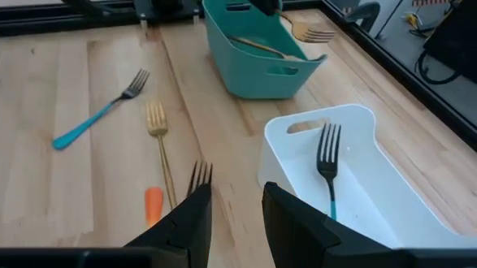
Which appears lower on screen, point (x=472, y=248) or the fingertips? Point (x=472, y=248) is lower in the photo.
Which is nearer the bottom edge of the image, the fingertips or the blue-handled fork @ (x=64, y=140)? The fingertips are nearer the bottom of the image than the blue-handled fork @ (x=64, y=140).
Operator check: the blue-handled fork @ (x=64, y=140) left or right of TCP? left
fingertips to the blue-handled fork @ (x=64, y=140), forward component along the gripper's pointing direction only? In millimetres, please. 227 millimetres from the fingertips.
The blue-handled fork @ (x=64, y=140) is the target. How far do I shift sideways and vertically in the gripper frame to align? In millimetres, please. The gripper should go 207 millimetres left and 56 millimetres down.
